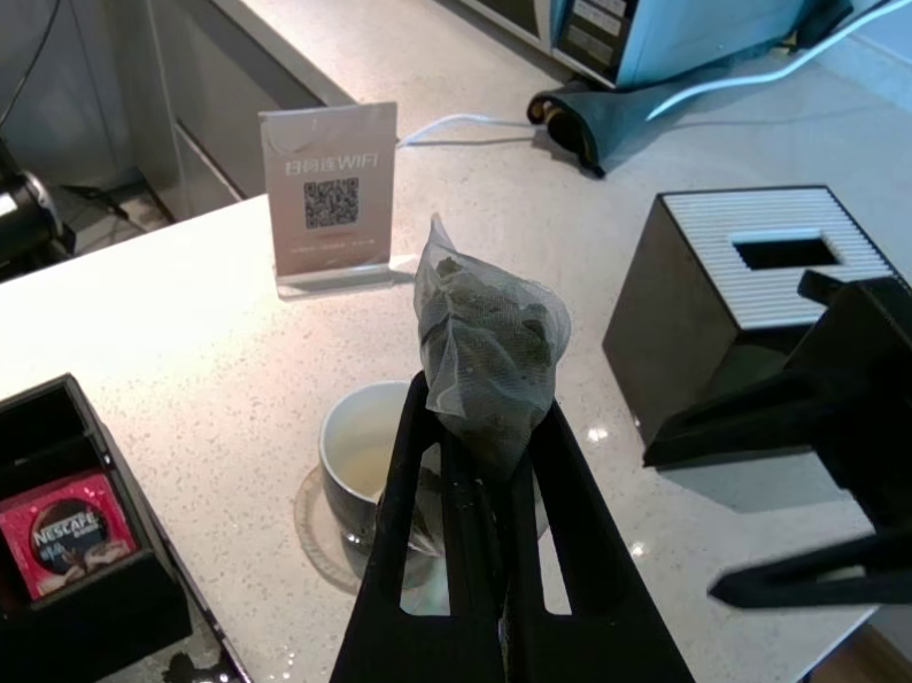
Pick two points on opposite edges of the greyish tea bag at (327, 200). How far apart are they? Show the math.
Real size ≈ 9.7 cm
Edges: (270, 205), (392, 195)
Size in pixels = √((392 - 270)² + (205 - 195)²) = 122 px
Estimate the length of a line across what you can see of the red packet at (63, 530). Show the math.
Real size ≈ 6.6 cm
Edges: (12, 553), (120, 505)
Size in pixels = √((120 - 12)² + (553 - 505)²) = 118 px
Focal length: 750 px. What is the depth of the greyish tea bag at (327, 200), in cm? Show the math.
Distance from the camera = focal length · real size / size in pixels = 750 · 9.7 / 122 = 59.6 cm
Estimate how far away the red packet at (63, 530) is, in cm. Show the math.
Distance from the camera = focal length · real size / size in pixels = 750 · 6.6 / 118 = 41.9 cm
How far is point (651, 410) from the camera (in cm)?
55.0
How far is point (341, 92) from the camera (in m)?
0.832
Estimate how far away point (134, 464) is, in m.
0.534
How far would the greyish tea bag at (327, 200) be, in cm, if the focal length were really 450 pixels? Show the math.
Distance from the camera = focal length · real size / size in pixels = 450 · 9.7 / 122 = 35.8 cm
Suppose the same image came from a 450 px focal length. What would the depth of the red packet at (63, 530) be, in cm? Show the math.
Distance from the camera = focal length · real size / size in pixels = 450 · 6.6 / 118 = 25.2 cm
